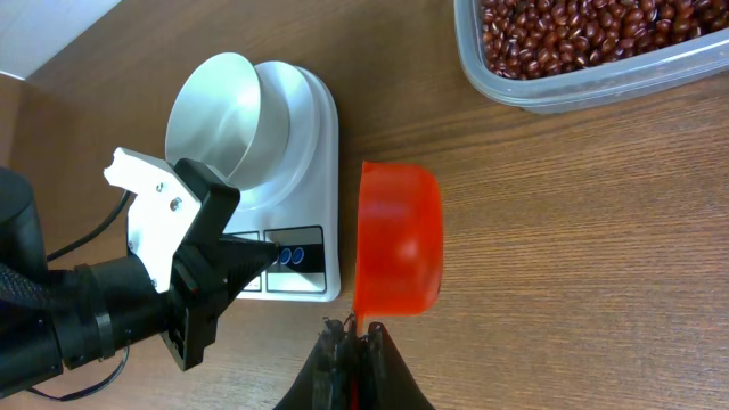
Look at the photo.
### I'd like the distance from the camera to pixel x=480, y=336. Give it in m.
0.25 m

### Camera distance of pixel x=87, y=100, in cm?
66 cm

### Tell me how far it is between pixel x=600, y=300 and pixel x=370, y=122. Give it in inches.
8 in

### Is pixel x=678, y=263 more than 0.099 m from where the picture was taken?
yep

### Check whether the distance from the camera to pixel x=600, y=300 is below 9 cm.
nope

